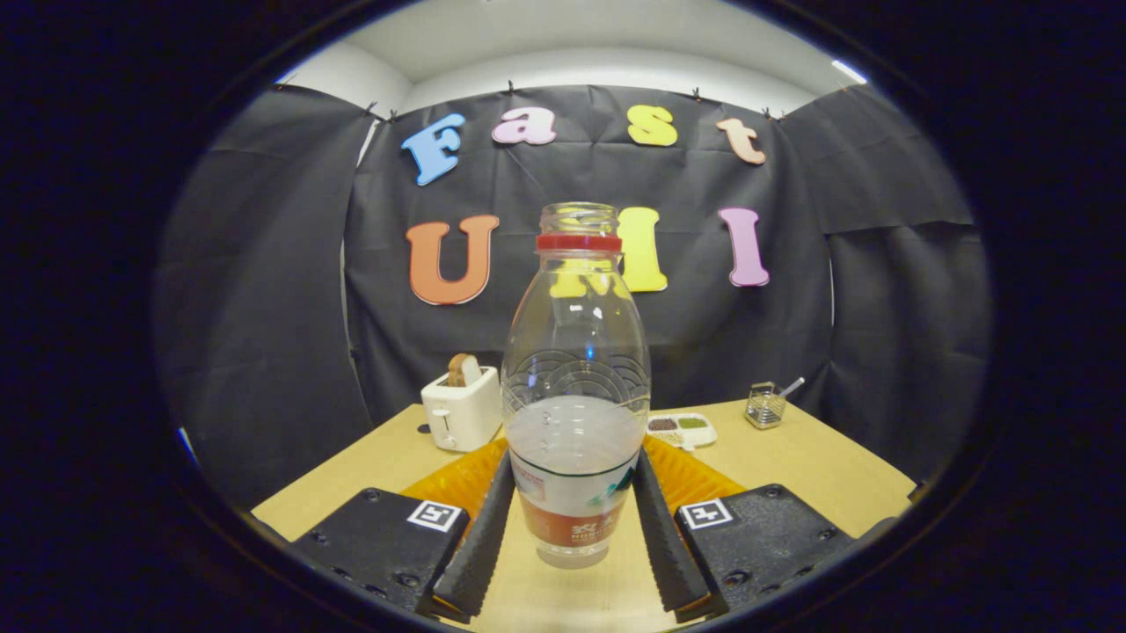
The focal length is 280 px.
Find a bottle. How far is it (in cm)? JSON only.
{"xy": [576, 383], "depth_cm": 9.2}
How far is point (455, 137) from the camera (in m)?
0.75
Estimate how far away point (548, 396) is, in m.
0.09
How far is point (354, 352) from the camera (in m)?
0.76
